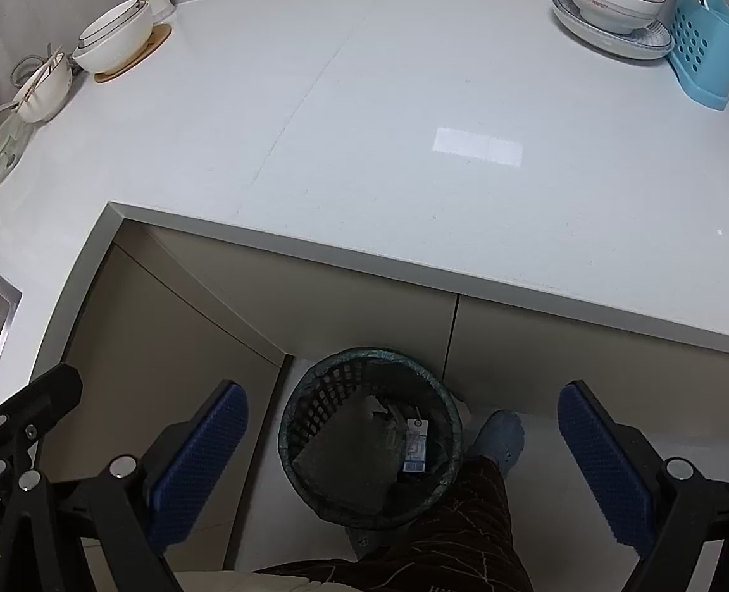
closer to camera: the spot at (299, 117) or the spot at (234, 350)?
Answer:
the spot at (299, 117)
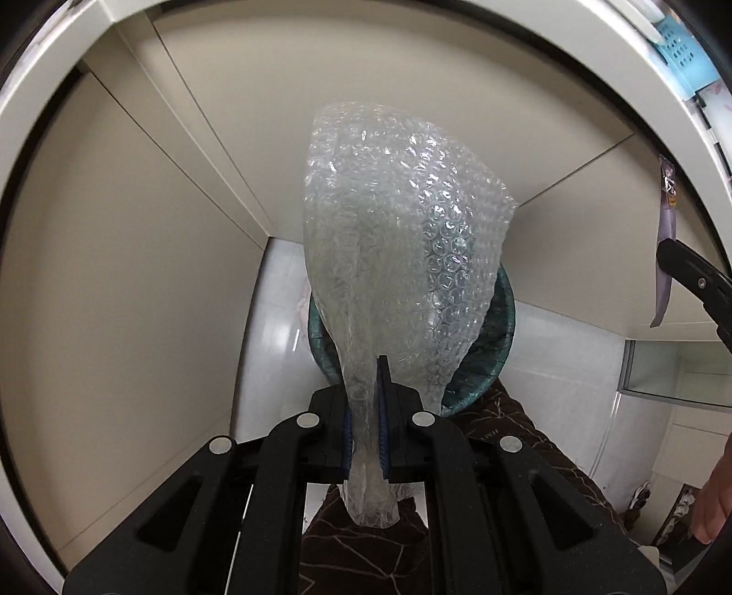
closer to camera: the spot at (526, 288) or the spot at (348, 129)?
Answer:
the spot at (348, 129)
